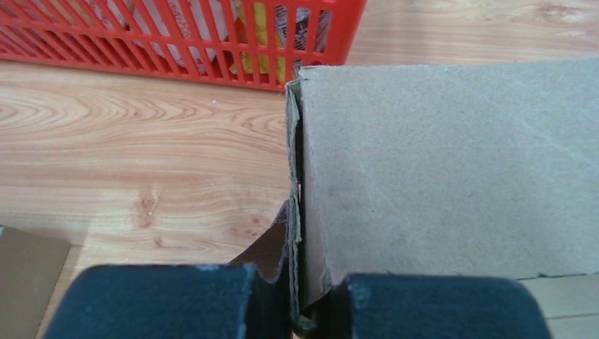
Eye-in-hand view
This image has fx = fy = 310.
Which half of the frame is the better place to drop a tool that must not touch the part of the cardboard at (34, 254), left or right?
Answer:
right
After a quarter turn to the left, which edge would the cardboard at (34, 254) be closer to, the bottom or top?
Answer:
bottom
